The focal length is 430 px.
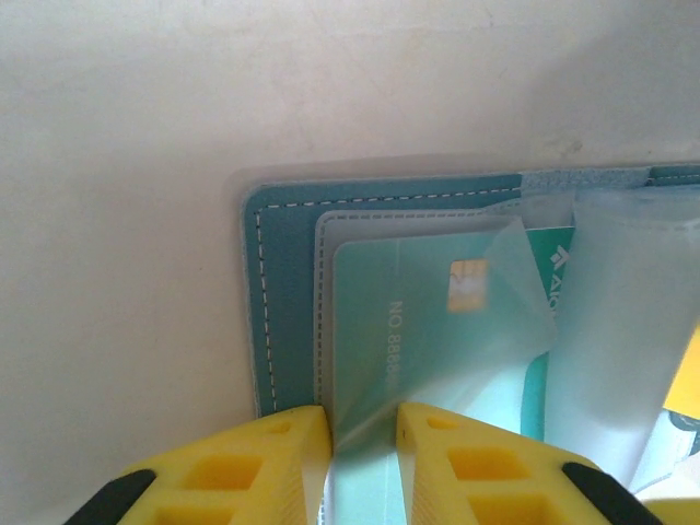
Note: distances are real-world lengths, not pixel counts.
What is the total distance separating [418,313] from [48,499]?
74mm

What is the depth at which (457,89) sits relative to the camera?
0.082 metres

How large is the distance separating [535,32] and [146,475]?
0.341 feet

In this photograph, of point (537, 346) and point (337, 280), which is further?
point (537, 346)

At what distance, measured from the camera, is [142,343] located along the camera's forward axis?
72 mm

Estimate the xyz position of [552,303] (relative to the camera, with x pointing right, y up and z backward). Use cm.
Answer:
(4.8, -1.0, -10.2)

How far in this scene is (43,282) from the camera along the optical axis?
0.211ft

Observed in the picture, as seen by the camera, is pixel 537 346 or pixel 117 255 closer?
pixel 117 255

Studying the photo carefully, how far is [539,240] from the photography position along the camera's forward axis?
0.095 meters

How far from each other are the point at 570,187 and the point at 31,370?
4.26 inches

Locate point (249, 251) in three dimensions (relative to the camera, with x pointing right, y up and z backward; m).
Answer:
(-0.017, 0.002, -0.074)

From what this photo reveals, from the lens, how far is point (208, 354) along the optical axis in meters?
0.077

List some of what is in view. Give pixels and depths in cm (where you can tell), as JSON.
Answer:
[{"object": "teal-green credit card", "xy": [427, 328], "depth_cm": 8.9}, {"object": "lifted see-through pocket leaf", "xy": [514, 295]}]

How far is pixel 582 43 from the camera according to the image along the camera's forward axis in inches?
3.53

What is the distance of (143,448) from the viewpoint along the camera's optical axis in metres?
0.078

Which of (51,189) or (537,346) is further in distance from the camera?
(537,346)

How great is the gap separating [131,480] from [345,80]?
70mm

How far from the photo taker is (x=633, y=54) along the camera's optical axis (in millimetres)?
96
